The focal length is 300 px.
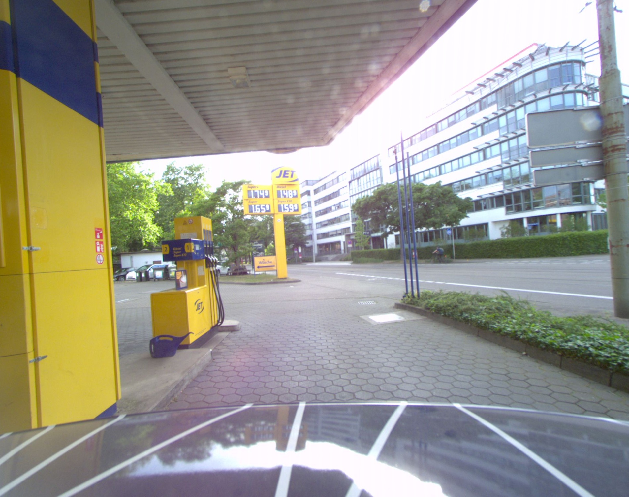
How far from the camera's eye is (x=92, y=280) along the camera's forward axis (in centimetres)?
251

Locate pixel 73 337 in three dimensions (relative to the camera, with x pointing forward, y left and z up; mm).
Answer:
(2258, 1881, -691)

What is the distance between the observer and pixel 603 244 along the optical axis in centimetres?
2445

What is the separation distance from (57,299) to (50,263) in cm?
27

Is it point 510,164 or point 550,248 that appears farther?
point 510,164

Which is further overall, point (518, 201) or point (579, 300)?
point (518, 201)

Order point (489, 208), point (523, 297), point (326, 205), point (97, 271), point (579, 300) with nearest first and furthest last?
point (97, 271) < point (579, 300) < point (523, 297) < point (489, 208) < point (326, 205)

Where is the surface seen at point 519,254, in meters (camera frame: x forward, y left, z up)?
(27.25, -18.10, -0.57)

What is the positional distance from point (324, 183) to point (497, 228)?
46677mm

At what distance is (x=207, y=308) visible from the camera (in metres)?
5.61

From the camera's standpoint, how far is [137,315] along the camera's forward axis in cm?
1018

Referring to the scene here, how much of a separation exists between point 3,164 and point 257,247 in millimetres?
25315

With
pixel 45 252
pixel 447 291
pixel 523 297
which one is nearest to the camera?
pixel 45 252

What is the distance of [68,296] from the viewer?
7.41ft

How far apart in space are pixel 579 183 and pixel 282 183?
16649mm

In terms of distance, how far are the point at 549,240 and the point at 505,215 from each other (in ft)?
38.9

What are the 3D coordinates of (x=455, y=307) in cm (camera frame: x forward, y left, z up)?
(633, -292, -122)

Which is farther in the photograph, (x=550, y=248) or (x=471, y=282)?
(x=550, y=248)

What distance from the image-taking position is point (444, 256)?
2872cm

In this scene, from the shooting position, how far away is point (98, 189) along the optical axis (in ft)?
8.87

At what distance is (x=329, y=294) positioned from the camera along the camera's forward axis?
538 inches

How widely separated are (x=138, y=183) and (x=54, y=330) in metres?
38.5

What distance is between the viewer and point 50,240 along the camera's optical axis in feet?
7.00
